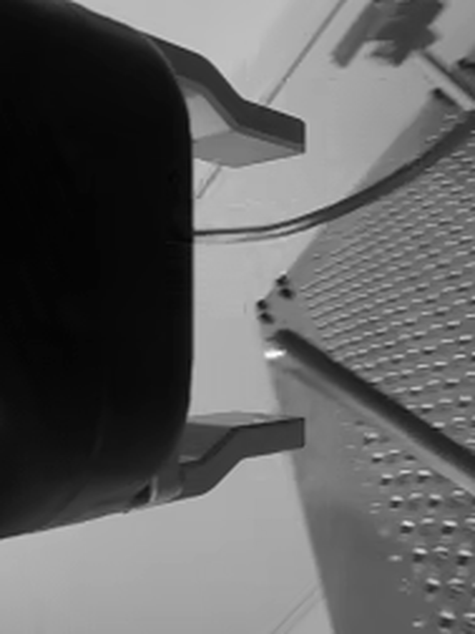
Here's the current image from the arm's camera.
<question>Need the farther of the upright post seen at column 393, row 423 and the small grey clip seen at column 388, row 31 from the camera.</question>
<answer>small grey clip</answer>
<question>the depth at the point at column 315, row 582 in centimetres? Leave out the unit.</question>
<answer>149.7</answer>
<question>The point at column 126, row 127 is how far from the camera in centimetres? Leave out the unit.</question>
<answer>8.7</answer>
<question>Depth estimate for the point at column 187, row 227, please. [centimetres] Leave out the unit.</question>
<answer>9.5</answer>
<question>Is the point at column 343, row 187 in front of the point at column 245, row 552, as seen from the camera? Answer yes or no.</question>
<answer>Yes</answer>
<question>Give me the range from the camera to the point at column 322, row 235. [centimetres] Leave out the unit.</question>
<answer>70.4</answer>
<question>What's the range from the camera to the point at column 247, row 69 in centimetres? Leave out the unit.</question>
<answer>130.6</answer>
